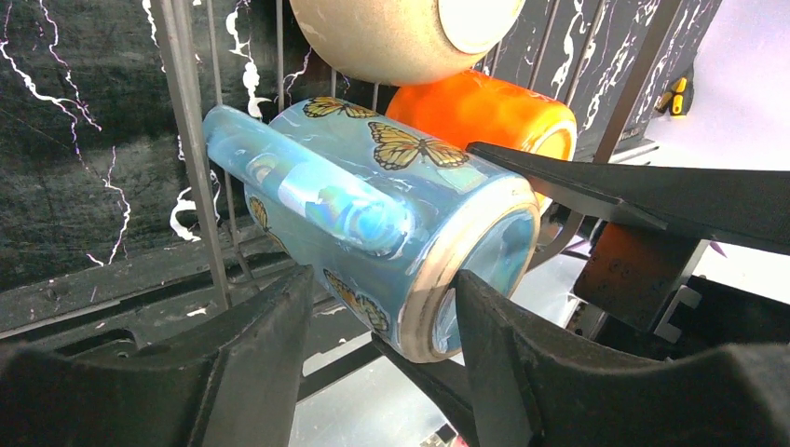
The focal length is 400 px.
Operator: If you ran a tape measure from the lens to each object, which of the orange mug at [484, 102] or the blue butterfly mug at [373, 205] would give the smaller reading?
Robot: The blue butterfly mug.
Operator: To stretch a string straight from the camera to one object, which needs the shorter string, the orange mug at [484, 102] or the blue butterfly mug at [373, 205]?
Robot: The blue butterfly mug.
Operator: Without any mirroring error, which side of the gripper does the orange mug at [484, 102] show up on in the camera image, left or right?
Robot: Right.
